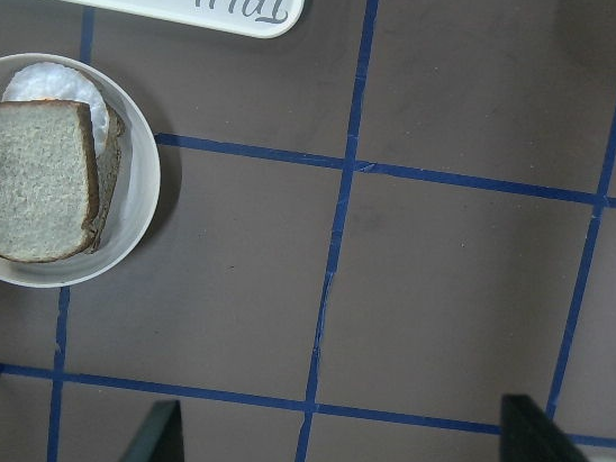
The range from the camera to the plate near 142,175 is 46.4 cm.
The camera is separated from the surface at 530,23 by 46.3 cm.
The z-distance from the camera to the surface at 215,163 is 47.6 cm.
